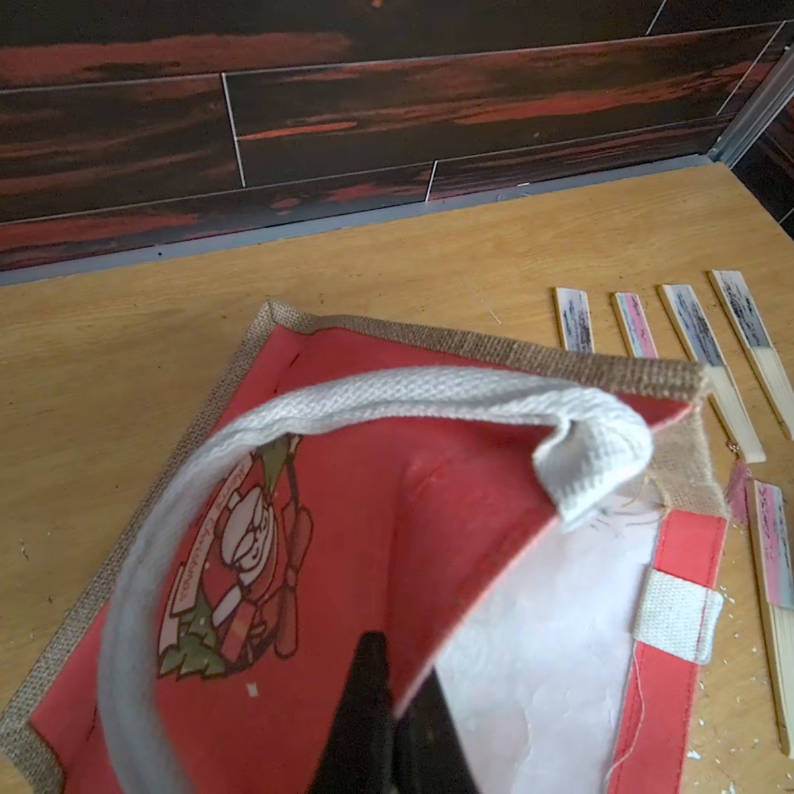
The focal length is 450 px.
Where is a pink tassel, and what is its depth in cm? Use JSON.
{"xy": [737, 489], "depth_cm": 43.4}
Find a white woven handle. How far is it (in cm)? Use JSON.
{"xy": [596, 450], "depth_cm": 8.2}
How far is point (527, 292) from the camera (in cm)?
50.5
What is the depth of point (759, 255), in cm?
58.2
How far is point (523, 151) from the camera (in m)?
0.550
